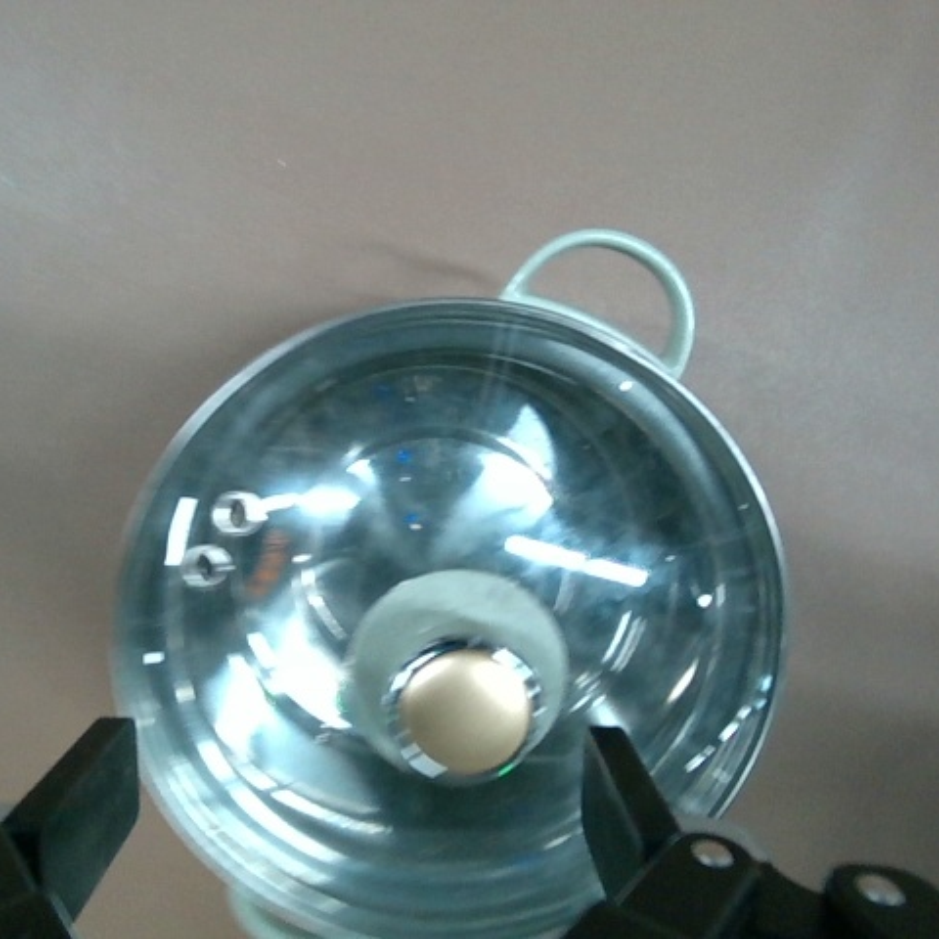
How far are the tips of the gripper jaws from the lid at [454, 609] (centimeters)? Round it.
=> Approximately 7 cm
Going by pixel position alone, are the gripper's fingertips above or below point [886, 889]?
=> Above
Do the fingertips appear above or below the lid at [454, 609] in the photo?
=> Below
